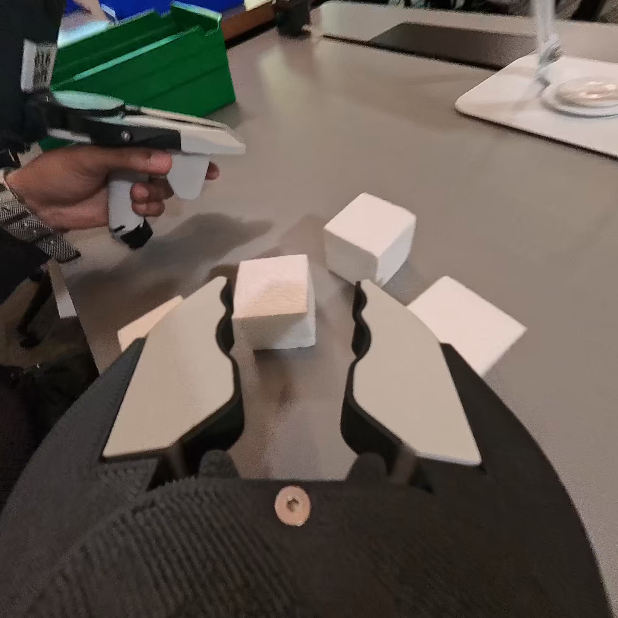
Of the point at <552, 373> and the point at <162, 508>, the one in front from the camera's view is the point at <162, 508>.
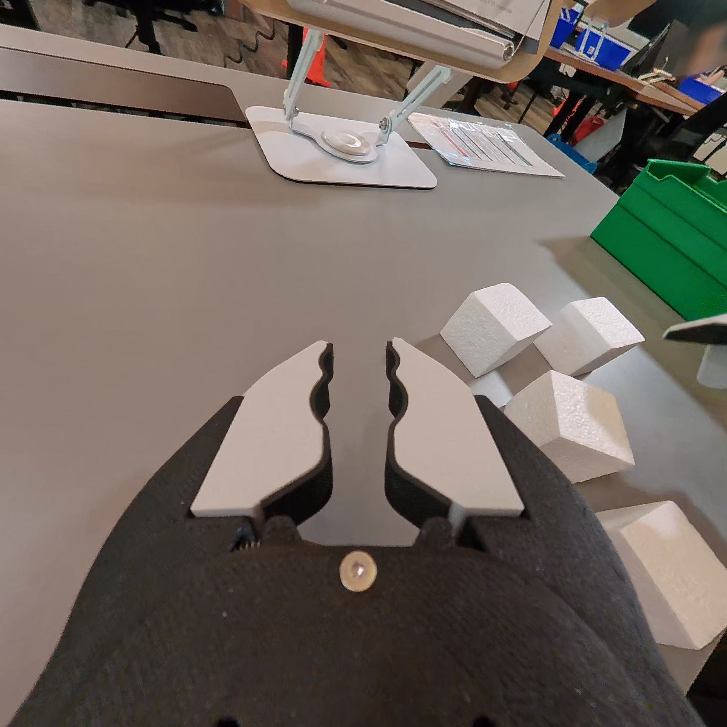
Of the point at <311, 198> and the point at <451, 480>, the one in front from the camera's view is the point at <451, 480>.
